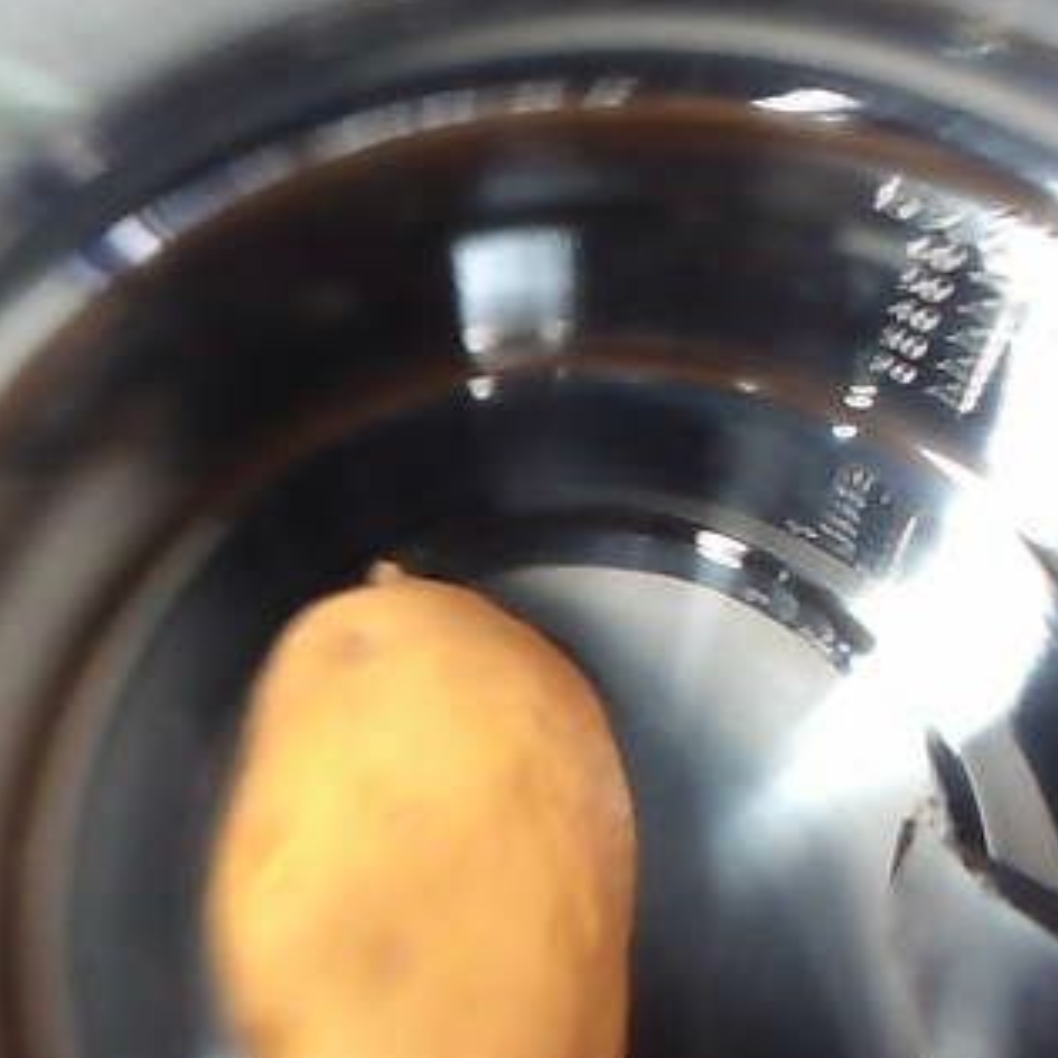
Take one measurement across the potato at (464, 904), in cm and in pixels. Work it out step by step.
Physical size ≈ 5.7 cm
Endpoints: (210, 892), (629, 912)
Apparent size = √((629 − 210)² + (912 − 892)²) = 419 px
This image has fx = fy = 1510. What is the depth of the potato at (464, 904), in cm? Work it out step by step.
Depth = focal length × physical size / apparent size = 1510 × 5.7 / 419 = 20.5 cm
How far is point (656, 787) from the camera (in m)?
0.27
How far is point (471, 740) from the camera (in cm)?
20.1
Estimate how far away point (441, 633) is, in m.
0.21
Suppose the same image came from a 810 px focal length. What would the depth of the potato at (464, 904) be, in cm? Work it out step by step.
Depth = focal length × physical size / apparent size = 810 × 5.7 / 419 = 11.0 cm
